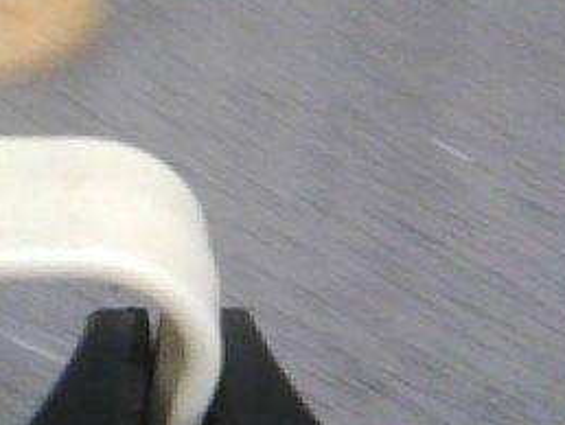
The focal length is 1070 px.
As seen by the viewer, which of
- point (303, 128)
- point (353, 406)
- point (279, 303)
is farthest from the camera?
point (303, 128)

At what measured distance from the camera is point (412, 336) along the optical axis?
252 millimetres

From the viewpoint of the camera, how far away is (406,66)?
377 millimetres

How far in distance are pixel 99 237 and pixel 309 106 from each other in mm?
260

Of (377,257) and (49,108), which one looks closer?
(377,257)

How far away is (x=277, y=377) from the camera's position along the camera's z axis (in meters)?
0.10

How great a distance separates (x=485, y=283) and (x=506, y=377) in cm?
3.5

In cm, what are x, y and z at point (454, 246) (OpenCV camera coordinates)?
(4.4, 0.8, 28.5)

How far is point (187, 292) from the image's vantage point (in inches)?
3.50

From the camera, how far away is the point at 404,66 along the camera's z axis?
37.7cm

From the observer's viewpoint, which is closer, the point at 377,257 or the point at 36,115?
the point at 377,257

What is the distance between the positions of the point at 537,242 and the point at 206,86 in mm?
118

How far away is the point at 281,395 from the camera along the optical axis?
9.5cm

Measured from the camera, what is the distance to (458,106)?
0.35m

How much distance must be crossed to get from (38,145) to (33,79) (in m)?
0.25

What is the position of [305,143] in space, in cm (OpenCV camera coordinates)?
(0.7, -2.1, 32.3)

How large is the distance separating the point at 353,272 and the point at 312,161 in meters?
0.05

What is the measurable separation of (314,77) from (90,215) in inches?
10.95

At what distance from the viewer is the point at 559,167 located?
0.33 m

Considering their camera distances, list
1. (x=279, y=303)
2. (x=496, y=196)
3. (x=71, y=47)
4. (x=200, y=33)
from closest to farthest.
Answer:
(x=279, y=303), (x=496, y=196), (x=71, y=47), (x=200, y=33)

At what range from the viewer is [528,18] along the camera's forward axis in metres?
0.42

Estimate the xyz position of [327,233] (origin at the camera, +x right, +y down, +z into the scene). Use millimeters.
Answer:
(12, 5, 284)

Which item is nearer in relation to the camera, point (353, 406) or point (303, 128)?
point (353, 406)
